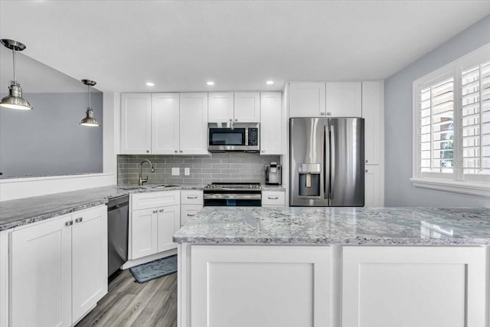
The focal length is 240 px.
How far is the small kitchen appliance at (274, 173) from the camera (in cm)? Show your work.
Endpoints: (273, 162), (273, 185)
Actual span ~ 35.4 cm
Span in the image = 185 - 162 = 23 px
Distance = focal length * actual span / span in the image = 240 * 35.4 / 23 = 369.4 cm
